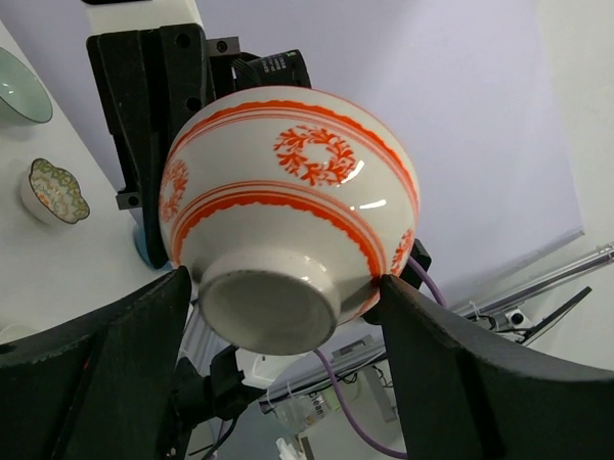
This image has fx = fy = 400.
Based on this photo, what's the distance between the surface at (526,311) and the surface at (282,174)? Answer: About 96.1 cm.
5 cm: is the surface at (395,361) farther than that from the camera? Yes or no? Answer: Yes.
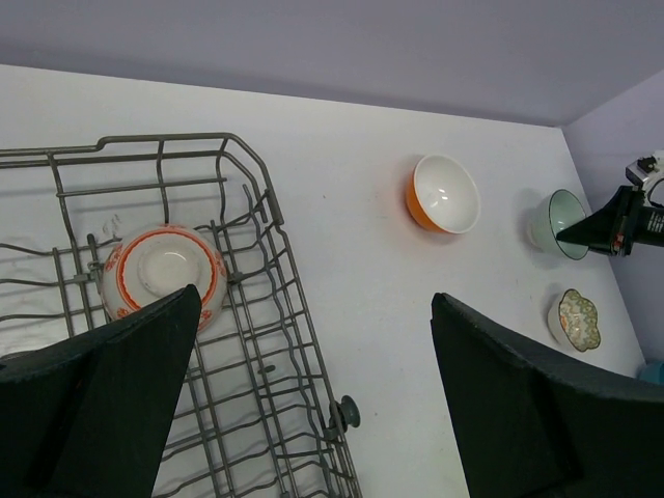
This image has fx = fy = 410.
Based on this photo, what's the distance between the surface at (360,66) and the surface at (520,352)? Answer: About 51.5 cm.
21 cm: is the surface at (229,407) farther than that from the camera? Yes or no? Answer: Yes.
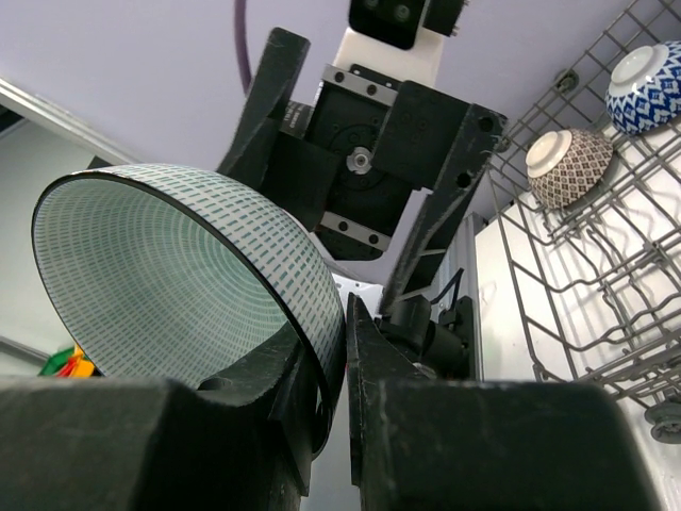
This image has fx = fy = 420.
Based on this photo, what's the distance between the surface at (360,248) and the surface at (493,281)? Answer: About 43.4 cm.
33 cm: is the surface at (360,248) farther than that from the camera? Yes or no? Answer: No.
